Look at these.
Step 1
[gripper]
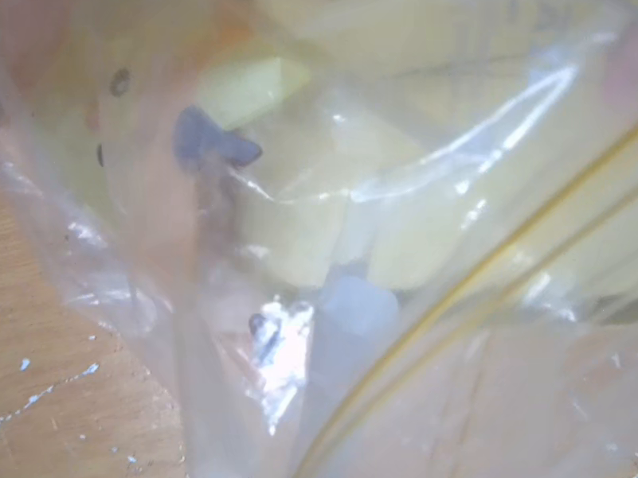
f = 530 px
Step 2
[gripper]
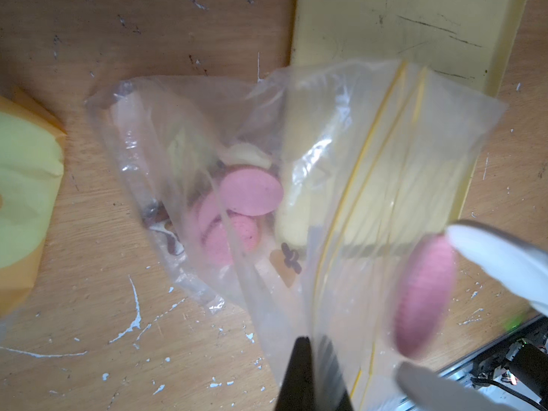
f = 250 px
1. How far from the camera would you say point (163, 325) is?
9.0 in
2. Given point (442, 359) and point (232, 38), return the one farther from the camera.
Point (442, 359)
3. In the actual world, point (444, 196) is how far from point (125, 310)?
13.0 in
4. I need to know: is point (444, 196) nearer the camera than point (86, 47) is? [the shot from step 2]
No
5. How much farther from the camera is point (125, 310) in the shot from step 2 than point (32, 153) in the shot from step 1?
1.7 in
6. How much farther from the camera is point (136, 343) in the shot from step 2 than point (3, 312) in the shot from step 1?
1.6 in
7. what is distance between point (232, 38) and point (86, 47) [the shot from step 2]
3.3 in
